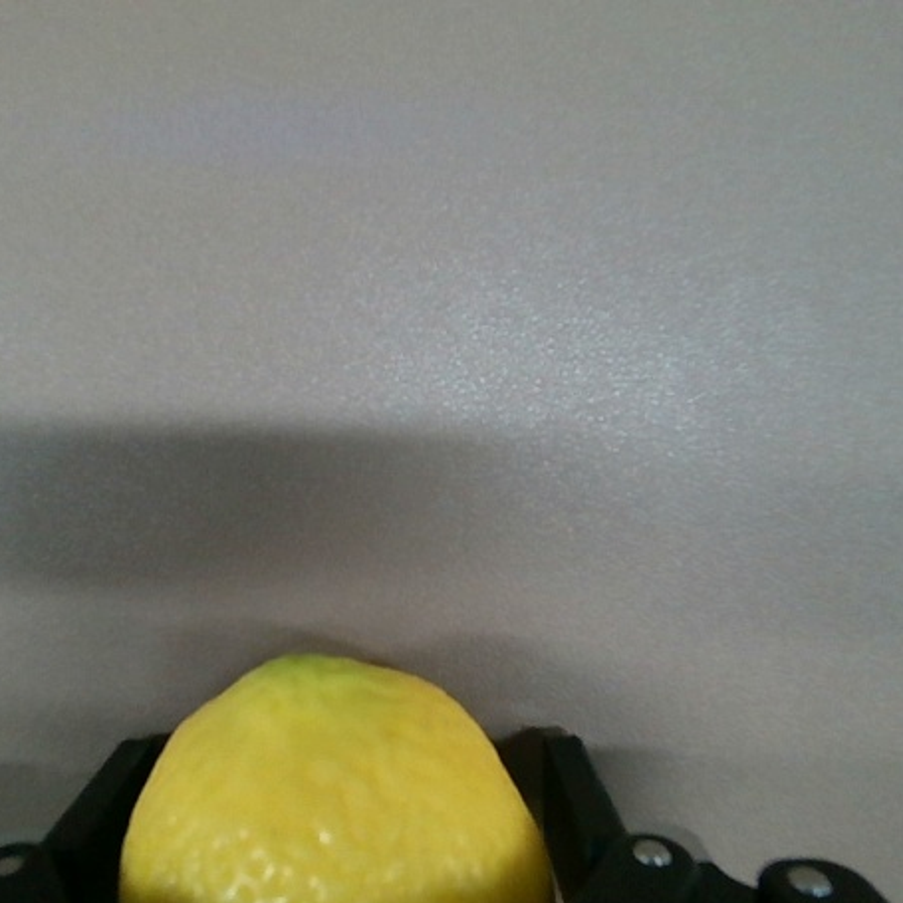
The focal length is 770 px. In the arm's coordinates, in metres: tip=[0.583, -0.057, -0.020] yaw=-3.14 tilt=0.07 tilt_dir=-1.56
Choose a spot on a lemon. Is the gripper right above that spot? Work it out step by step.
Lemon: pixel (330, 808)
Going straight down, the gripper lands at: (353, 758)
Offset right in the image ≈ 0.000 m
Offset up in the image ≈ 0.017 m, ignoring height (the point only appears below the landing spot because of the viewpoint)
Image right, in the arm's axes = (cos(yaw), sin(yaw)) = (cos(-3.14), sin(-3.14)) = (-1.000, -0.002)
Image up, in the arm's axes = (-sin(yaw), cos(yaw)) = (0.002, -1.000)
Move = offset right × image right + offset up × image up = 0.000 × (-1.000, -0.002) + 0.017 × (0.002, -1.000) = (0.000, -0.017) m
Target = tip + move = (0.583, -0.057) + (0.000, -0.017) = (0.583, -0.074) m
Length of the move = √(0.000² + (-0.017)²) = 0.017 m
Lined up (within 0.02 m)? 0.017 < 0.02, so yes
